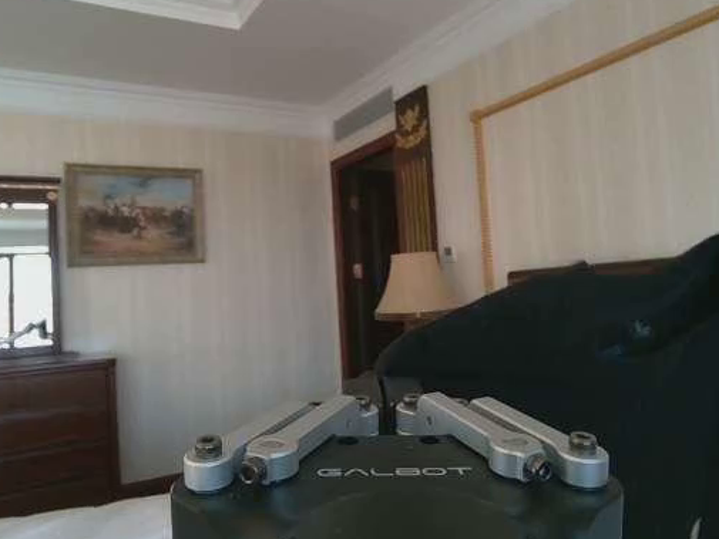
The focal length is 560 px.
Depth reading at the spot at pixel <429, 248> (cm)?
About 309 cm

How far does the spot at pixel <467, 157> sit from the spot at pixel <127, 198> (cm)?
About 203 cm

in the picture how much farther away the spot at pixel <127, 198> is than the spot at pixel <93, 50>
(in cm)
About 47 cm

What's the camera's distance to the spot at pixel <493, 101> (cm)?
About 266 cm

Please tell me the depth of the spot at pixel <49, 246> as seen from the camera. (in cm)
About 309 cm

